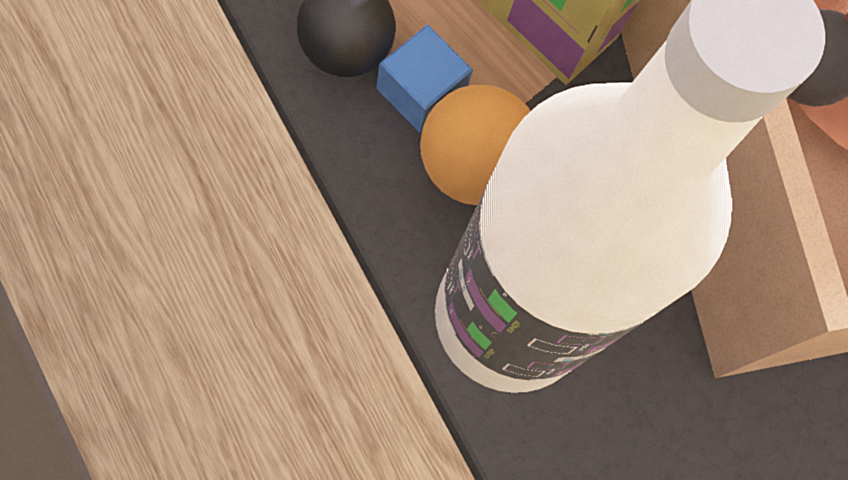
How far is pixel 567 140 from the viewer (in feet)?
1.005

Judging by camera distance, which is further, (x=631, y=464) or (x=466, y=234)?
(x=631, y=464)

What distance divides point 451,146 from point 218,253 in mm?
1011

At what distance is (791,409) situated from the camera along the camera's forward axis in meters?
0.518

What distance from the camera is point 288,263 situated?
145.5 centimetres

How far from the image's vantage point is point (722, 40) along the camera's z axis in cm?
22.8

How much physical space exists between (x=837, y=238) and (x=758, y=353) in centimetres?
11.0

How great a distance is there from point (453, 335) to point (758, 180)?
14.6 cm

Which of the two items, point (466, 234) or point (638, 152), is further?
point (466, 234)

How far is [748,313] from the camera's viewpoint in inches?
18.41

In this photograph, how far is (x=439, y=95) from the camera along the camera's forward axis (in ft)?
1.669

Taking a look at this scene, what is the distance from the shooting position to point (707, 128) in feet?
0.814

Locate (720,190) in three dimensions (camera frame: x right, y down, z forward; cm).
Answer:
(8.5, -1.4, 30.6)

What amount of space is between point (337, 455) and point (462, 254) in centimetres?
102.2

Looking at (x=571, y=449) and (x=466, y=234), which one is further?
(x=571, y=449)

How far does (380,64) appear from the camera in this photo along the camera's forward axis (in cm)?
51.1

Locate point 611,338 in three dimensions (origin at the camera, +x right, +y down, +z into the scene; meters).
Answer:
(0.067, 0.035, 0.382)
